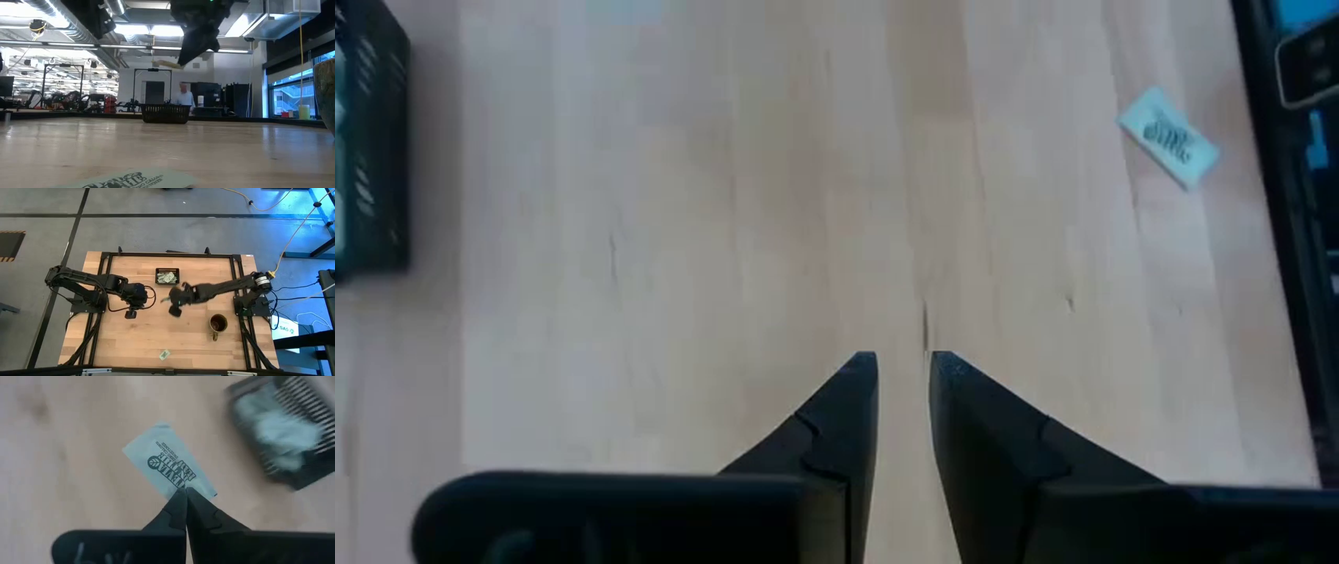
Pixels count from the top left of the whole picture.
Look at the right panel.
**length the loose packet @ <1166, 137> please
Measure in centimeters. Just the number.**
6.4

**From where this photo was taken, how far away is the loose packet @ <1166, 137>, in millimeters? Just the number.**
311

